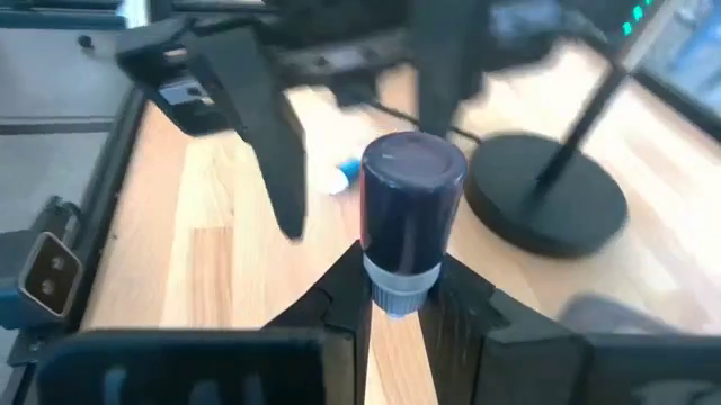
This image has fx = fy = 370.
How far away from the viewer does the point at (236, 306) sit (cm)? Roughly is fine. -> About 26 cm.
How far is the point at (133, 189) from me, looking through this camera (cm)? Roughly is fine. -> Maybe 33 cm.
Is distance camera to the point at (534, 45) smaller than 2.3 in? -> nope
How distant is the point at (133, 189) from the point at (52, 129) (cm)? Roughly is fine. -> Roughly 171 cm.
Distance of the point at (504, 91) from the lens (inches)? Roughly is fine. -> It's 20 in away.
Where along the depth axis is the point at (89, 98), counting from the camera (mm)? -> Roughly 1760 mm.
